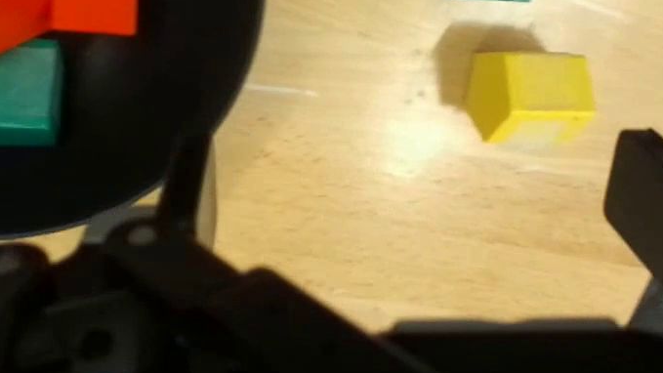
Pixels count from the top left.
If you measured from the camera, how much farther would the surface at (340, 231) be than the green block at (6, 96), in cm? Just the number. 11
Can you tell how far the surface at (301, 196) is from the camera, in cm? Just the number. 33
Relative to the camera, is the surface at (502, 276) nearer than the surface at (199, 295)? No.
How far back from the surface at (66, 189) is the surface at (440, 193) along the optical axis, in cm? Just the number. 11
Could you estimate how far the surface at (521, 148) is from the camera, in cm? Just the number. 35
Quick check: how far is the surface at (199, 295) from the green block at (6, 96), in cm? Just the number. 18
